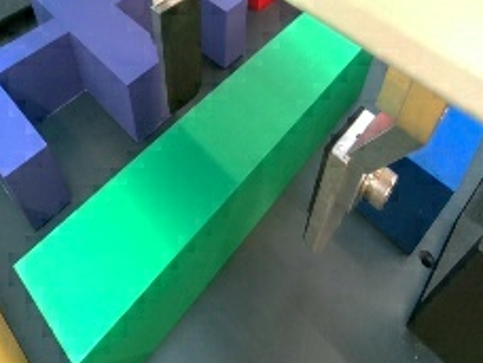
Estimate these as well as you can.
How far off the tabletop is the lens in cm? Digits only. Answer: 13.4
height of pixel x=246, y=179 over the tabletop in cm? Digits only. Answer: 3.5
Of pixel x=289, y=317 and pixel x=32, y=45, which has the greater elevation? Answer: pixel x=32, y=45
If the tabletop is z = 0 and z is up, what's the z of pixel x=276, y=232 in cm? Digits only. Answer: 0.0
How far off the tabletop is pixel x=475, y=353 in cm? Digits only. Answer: 1.6
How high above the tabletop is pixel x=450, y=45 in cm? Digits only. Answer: 10.3
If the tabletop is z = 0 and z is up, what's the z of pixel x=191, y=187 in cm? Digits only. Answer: 3.7
